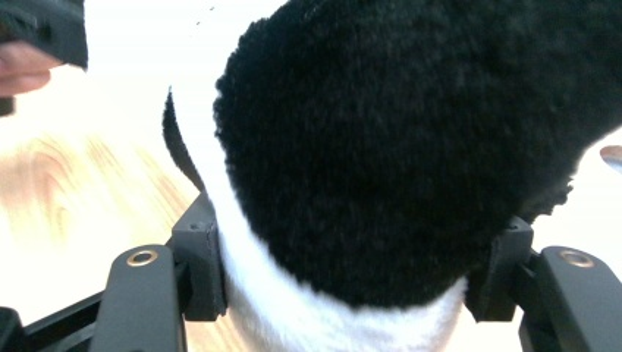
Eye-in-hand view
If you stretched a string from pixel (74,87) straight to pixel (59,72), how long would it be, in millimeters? approx. 57 mm
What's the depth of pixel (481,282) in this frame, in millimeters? approx. 76 mm
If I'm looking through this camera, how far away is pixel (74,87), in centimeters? approx. 38.6 cm
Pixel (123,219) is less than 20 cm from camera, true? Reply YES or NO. NO
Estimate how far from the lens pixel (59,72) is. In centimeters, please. approx. 41.6 cm
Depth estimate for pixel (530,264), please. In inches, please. approx. 2.9 in
